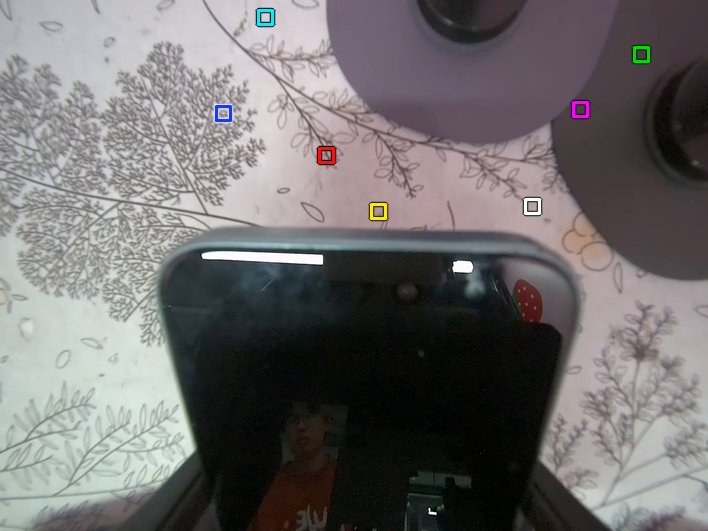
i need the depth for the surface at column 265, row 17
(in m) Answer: 0.090 meters
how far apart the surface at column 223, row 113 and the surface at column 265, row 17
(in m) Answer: 0.030 meters
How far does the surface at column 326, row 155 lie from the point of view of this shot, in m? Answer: 0.093 meters
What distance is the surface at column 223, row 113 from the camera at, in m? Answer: 0.094 meters
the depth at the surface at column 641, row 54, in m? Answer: 0.083 meters
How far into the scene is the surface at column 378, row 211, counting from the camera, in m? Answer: 0.094 meters
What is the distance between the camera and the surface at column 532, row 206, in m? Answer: 0.090 meters
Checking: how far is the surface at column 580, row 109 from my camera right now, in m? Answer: 0.086 meters
